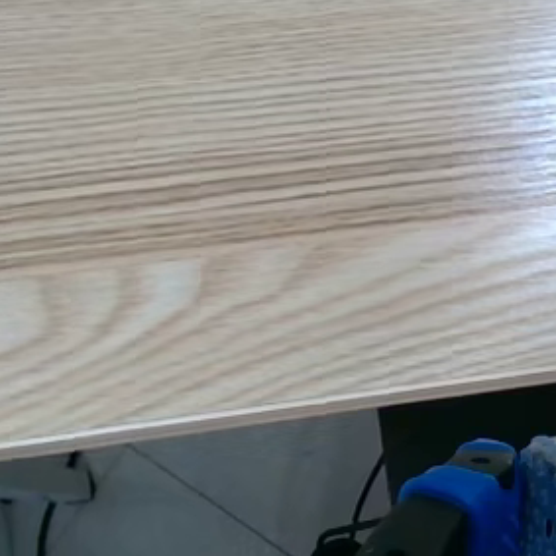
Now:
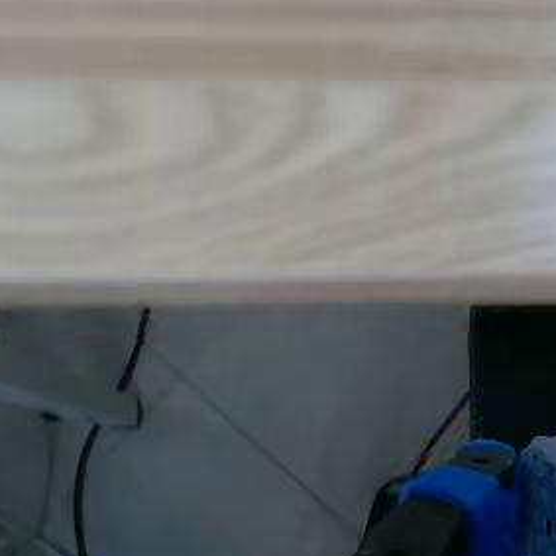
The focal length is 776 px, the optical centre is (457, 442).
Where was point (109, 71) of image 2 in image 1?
out of view
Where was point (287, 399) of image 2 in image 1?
[237, 454]
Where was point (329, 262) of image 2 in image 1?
[160, 413]
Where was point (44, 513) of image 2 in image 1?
out of view
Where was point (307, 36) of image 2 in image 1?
[121, 225]
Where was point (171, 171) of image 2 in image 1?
[18, 354]
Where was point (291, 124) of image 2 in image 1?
[116, 301]
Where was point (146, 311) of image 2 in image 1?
hidden
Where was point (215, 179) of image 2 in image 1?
[56, 356]
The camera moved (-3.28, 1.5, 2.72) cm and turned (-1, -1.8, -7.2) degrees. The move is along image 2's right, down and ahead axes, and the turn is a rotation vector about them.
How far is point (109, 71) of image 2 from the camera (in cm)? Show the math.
In image 1: out of view, so can't triangulate
Depth by eye: about 13.4 cm
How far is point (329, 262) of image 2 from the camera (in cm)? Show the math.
In image 1: (160, 413)
Lens distortion: small
With the camera's turn undone = (160, 413) rotated by (1, 1.8, 7.2) degrees = (194, 365)
Parallax in x = 194 - 329 = -135 px
Pixels from centre = 194 - 457 = -263 px
Depth = (focal length * move right - pixels from centre * move ahead) / parallax = (776 * (-3.28) - (-263) * 2.72) / (-135) = (-2545.28 - (-715.36)) / (-135) = -1829.92 / (-135) = 13.6 cm
